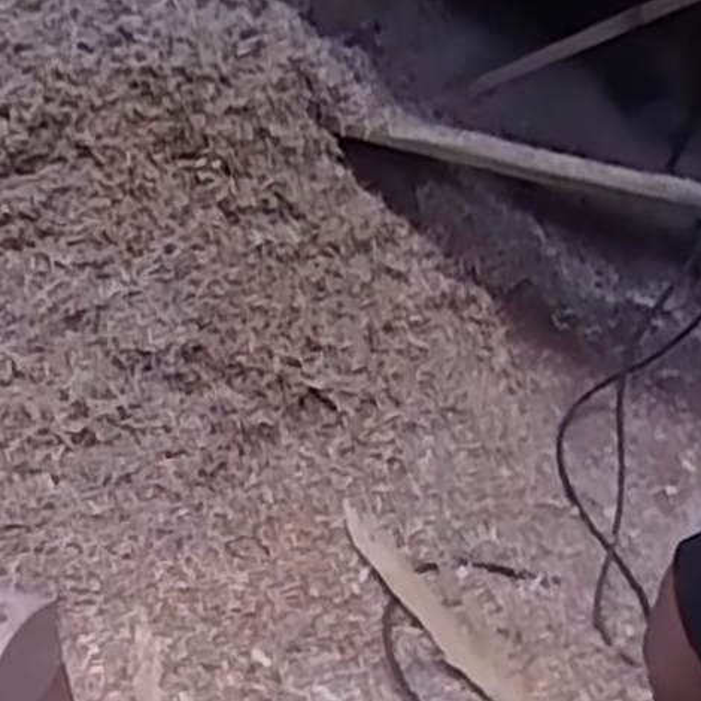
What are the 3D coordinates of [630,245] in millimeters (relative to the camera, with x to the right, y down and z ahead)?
(396, -148, 1543)

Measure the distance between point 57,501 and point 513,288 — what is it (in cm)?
68.8

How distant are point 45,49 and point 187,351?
357mm

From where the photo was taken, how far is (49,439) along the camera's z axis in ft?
3.690

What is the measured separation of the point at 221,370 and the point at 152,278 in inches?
5.10

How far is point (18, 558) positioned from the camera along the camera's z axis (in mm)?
1098

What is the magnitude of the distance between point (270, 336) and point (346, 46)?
39.4 cm

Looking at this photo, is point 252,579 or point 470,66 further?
point 470,66

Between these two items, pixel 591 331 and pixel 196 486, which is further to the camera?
pixel 591 331

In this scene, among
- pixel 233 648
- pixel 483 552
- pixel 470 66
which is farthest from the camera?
pixel 470 66

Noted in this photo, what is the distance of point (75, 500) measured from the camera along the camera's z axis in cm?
111.9

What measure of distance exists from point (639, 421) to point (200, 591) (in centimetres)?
64.4

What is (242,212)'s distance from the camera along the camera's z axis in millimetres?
1224

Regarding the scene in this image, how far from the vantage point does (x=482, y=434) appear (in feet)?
4.494

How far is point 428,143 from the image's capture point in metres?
1.344

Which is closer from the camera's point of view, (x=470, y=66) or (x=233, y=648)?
(x=233, y=648)

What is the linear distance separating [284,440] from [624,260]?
59.9 cm

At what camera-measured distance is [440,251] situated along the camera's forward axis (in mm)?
1437

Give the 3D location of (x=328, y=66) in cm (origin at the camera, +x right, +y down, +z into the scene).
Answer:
(-2.9, -34.8, 130.8)

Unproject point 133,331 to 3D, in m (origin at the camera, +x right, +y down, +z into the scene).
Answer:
(-0.240, -0.020, 1.146)

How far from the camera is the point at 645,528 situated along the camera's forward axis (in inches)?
52.12

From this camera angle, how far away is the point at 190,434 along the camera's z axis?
45.77 inches

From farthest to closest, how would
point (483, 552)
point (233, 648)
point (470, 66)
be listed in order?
point (470, 66) → point (483, 552) → point (233, 648)
